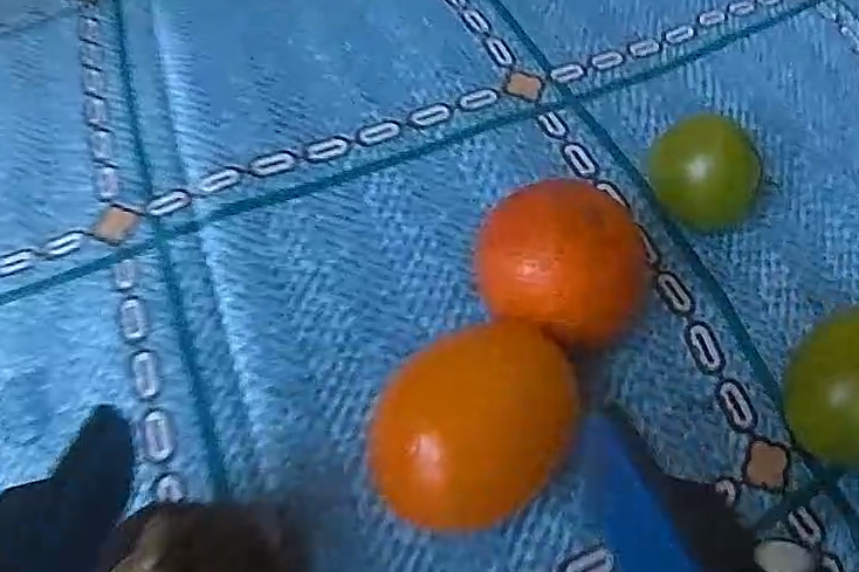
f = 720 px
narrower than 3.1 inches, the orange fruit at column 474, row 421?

Yes.

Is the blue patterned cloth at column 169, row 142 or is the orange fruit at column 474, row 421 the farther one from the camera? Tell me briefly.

The blue patterned cloth is more distant.

